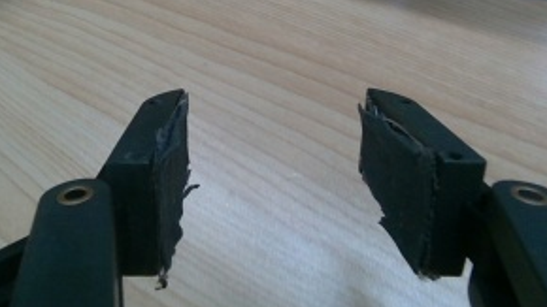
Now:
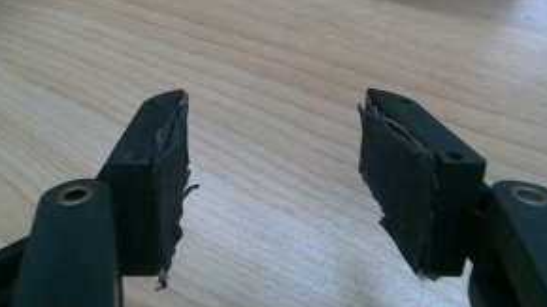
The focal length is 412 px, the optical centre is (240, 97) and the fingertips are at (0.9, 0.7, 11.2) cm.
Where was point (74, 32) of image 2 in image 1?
[96, 34]
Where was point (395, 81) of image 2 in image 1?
[441, 108]
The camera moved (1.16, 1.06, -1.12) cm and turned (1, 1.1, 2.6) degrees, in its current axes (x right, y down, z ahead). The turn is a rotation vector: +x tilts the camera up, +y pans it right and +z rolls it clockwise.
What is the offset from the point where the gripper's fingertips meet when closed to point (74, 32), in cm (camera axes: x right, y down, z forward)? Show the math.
In image 1: (96, 34)
Lens distortion: small
Without the rotation = (96, 34) rotated by (-1, -1.1, -2.6) degrees = (85, 48)
Parallax in y = 48 − 32 = 16 px
Pixels from centre = 48 − 97 = -49 px
Depth = (focal length × move down − pixels from centre × move ahead) / parallax = (412 × 1.06 − (-49) × (-1.12)) / 16 = (436.72 − 54.88) / 16 = 381.84 / 16 = 23.9 cm
Right of the camera = (x − centre x) × depth / focal length = (74 − 240) × 23.9 / 412 = -9.6 cm
Down from the camera = (y − centre y) × depth / focal length = (32 − 97) × 23.9 / 412 = -3.8 cm
From the fingertips = (right, down, depth) − fingertips = (-9.6, -3.8, 23.9) − (0.9, 0.7, 11.2) = (-10.5, -4.5, 12.7) cm
Between the fingers? no
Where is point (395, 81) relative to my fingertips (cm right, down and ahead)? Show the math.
In image 1: (441, 108)
Lens distortion: small
Without the rotation = (441, 108) rotated by (-1, -1.1, -2.6) degrees = (432, 106)
Parallax in x = 432 − 395 = 37 px
Pixels from centre = 432 − 240 = 192 px
Depth = (focal length × move right − pixels from centre × move ahead) / parallax = (412 × 1.16 − 192 × (-1.12)) / 37 = (477.92 − (-215.04)) / 37 = 692.96 / 37 = 18.7 cm
Right of the camera = (x − centre x) × depth / focal length = (395 − 240) × 18.7 / 412 = 7.0 cm
Down from the camera = (y − centre y) × depth / focal length = (81 − 97) × 18.7 / 412 = -0.7 cm
From the fingertips = (right, down, depth) − fingertips = (7.0, -0.7, 18.7) − (0.9, 0.7, 11.2) = (6.1, -1.4, 7.5) cm
Between the fingers? no
